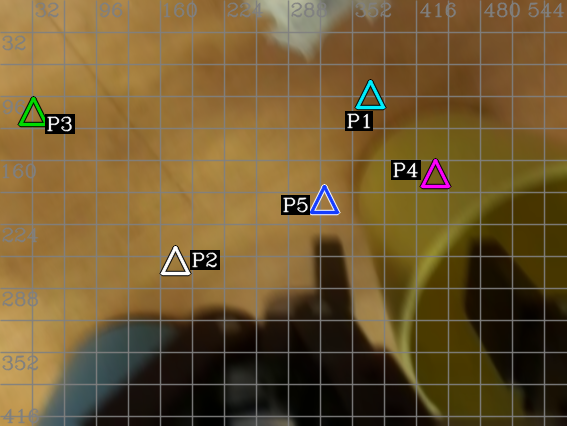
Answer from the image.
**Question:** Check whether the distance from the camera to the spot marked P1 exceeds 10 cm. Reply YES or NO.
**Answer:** YES

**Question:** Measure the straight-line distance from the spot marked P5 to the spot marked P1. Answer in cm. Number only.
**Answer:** 4.0

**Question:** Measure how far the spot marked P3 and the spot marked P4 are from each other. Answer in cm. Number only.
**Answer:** 12.1

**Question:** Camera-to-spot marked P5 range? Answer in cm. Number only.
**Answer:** 21.7

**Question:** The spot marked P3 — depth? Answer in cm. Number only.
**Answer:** 19.1

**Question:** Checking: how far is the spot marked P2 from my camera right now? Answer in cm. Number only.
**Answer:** 21.9

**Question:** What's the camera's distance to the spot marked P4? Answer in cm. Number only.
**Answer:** 16.4

